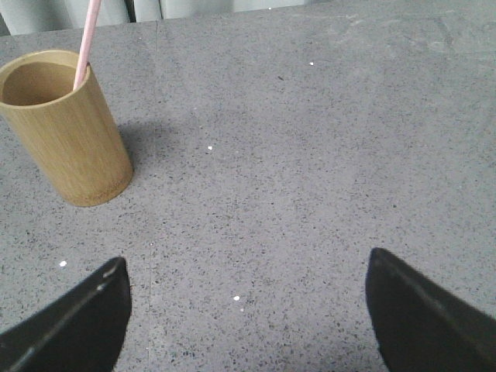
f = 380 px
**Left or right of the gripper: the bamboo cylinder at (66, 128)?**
Left

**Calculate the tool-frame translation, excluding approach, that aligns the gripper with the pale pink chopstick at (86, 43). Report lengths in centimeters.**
Left 13.1 cm, up 6.3 cm

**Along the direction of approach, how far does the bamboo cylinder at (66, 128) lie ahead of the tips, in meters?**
0.201 m

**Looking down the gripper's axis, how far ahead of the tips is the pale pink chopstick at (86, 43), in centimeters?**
22.5 cm

